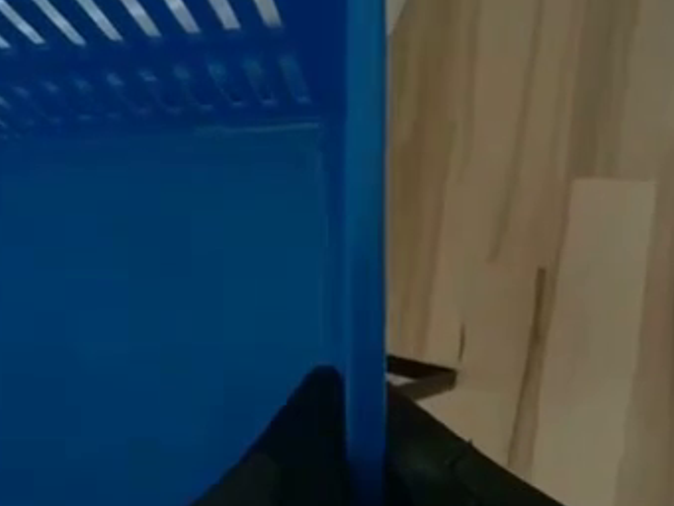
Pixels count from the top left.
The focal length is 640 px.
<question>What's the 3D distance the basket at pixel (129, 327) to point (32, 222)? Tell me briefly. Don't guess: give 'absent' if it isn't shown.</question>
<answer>They're about 47mm apart.</answer>
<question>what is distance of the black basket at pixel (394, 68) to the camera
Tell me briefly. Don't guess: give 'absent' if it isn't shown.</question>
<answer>absent</answer>
